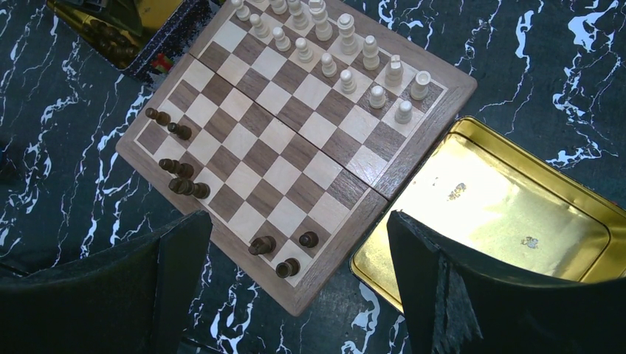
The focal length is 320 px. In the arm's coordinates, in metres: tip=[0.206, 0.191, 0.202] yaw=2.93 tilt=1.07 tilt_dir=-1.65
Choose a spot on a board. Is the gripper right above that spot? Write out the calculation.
Board: pixel (305, 158)
Where the gripper would land: (343, 229)
Offset right in the picture ≈ -0.037 m
Offset up in the picture ≈ 0.071 m
Picture right, in the arm's axes = (cos(yaw), sin(yaw)) = (cos(2.93), sin(2.93)) = (-0.978, 0.210)
Picture up, in the arm's axes = (-sin(yaw), cos(yaw)) = (-0.210, -0.978)
Move = offset right × picture right + offset up × picture up = -0.037 × (-0.978, 0.210) + 0.071 × (-0.210, -0.978) = (0.021, -0.077) m
New position = tip + move = (0.206, 0.191) + (0.021, -0.077) = (0.227, 0.114) m
Distance to move = √(0.021² + (-0.077)²) = 0.080 m
Lined up (within 0.02 m)? 0.080 ≥ 0.02, so no
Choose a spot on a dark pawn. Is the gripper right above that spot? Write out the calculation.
Dark pawn: pixel (263, 243)
Where the gripper would land: (343, 229)
Offset right in the picture ≈ -0.071 m
Offset up in the picture ≈ -0.013 m
Picture right, in the arm's axes = (cos(yaw), sin(yaw)) = (cos(2.93), sin(2.93)) = (-0.978, 0.210)
Picture up, in the arm's axes = (-sin(yaw), cos(yaw)) = (-0.210, -0.978)
Move = offset right × picture right + offset up × picture up = -0.071 × (-0.978, 0.210) + (-0.013) × (-0.210, -0.978) = (0.072, -0.002) m
New position = tip + move = (0.206, 0.191) + (0.072, -0.002) = (0.278, 0.189) m
Distance to move = √(0.072² + (-0.002)²) = 0.072 m
Lined up (within 0.02 m)? 0.072 ≥ 0.02, so no
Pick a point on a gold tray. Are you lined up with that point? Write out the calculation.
Gold tray: pixel (486, 193)
Where the gripper would land: (343, 229)
Offset right in the picture ≈ 0.134 m
Offset up in the picture ≈ 0.032 m
Picture right, in the arm's axes = (cos(yaw), sin(yaw)) = (cos(2.93), sin(2.93)) = (-0.978, 0.210)
Picture up, in the arm's axes = (-sin(yaw), cos(yaw)) = (-0.210, -0.978)
Move = offset right × picture right + offset up × picture up = 0.134 × (-0.978, 0.210) + 0.032 × (-0.210, -0.978) = (-0.138, -0.003) m
New position = tip + move = (0.206, 0.191) + (-0.138, -0.003) = (0.068, 0.188) m
Distance to move = √((-0.138)² + (-0.003)²) = 0.138 m
Lined up (within 0.02 m)? 0.138 ≥ 0.02, so no
